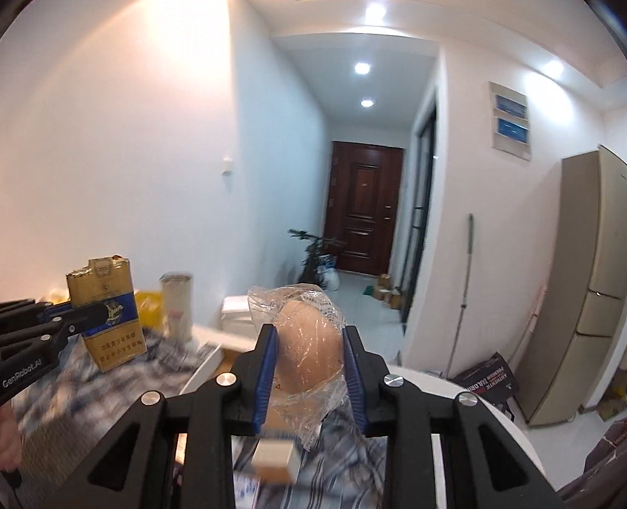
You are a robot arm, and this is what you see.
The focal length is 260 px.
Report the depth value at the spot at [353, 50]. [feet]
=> approx. 5 ft
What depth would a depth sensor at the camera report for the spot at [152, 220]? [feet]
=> approx. 3 ft
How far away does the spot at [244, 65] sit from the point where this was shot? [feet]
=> approx. 4 ft
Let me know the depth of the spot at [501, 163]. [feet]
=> approx. 4 ft
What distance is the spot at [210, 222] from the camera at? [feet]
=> approx. 4 ft
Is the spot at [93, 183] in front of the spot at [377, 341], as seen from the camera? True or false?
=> true
